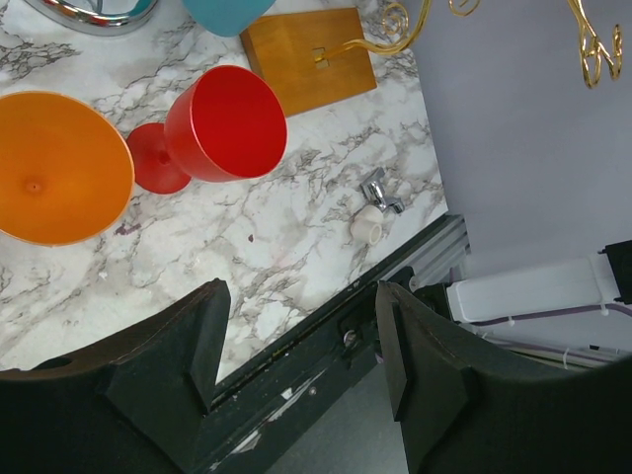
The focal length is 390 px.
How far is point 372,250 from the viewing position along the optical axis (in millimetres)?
647

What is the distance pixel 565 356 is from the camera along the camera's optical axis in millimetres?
745

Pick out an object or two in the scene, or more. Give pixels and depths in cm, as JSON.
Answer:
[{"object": "small metal fitting", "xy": [380, 193], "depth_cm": 62.2}, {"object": "orange cup", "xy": [59, 163], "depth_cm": 28.0}, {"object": "red cup", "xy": [225, 122], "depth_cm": 32.9}]

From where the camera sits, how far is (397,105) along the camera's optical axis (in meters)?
0.681

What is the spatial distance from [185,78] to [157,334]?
0.408 meters

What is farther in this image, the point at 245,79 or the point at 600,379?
the point at 245,79

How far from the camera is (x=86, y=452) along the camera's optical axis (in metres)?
0.063

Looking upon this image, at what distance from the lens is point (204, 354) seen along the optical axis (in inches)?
4.68

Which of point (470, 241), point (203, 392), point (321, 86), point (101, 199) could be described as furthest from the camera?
point (470, 241)

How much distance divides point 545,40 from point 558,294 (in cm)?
41.1

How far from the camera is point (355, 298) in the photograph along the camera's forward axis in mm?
619

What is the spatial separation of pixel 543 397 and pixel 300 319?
51.3 cm

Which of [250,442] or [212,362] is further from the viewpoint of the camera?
[250,442]

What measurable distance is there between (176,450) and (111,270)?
0.335 m

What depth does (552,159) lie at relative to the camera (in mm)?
654

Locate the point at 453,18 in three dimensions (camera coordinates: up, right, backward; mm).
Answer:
(391, 235, -669)

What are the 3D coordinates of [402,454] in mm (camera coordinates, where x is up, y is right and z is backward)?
(-390, 152, -704)

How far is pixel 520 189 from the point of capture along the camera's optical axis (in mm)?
712
